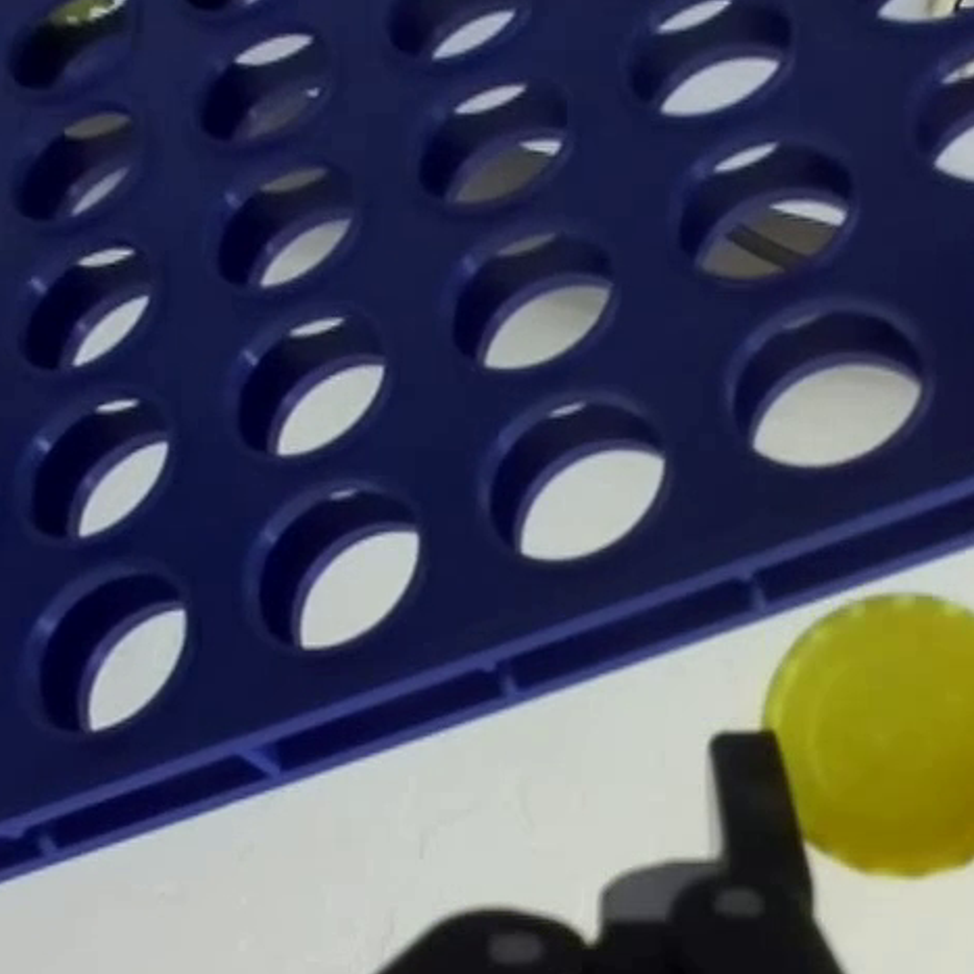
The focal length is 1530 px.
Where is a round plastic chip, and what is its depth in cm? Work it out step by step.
Position in the image: (906, 703)
Opposite edges: (863, 602), (956, 866)
Size in the image = √((956 − 863)² + (866 − 602)²) = 280 px
Physical size ≈ 3.0 cm
Depth = focal length × physical size / size in the image = 1530 × 3.0 / 280 = 16.4 cm
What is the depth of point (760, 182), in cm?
21.4
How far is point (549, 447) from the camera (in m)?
0.210
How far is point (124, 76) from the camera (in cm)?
25.7
